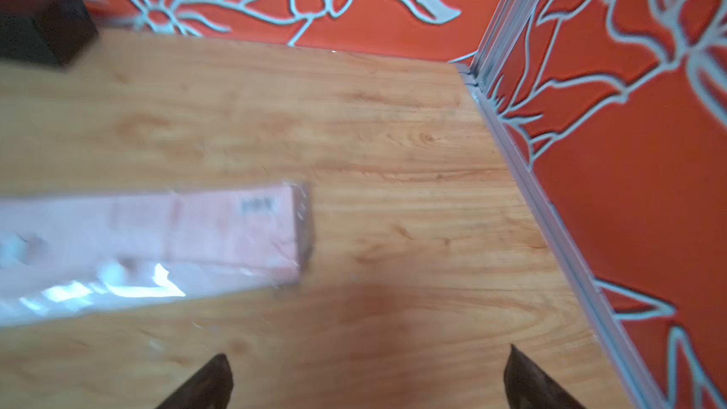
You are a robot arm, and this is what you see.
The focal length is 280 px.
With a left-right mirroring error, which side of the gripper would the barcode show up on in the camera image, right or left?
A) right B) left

A) right

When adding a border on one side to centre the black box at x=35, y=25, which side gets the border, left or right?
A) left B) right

A) left

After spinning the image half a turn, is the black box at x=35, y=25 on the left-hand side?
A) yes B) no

B) no

